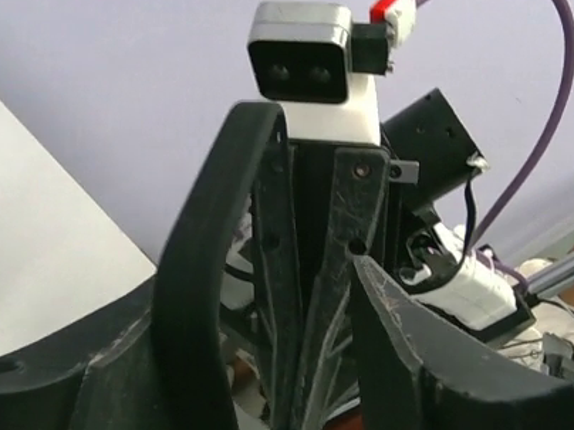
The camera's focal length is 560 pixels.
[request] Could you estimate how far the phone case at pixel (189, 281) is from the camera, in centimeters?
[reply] 10.1
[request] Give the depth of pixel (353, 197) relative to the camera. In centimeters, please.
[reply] 22.6
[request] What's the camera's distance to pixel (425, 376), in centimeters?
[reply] 7.2
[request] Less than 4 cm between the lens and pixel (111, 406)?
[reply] no
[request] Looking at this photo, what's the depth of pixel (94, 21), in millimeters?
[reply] 743
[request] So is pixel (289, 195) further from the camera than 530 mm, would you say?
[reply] no
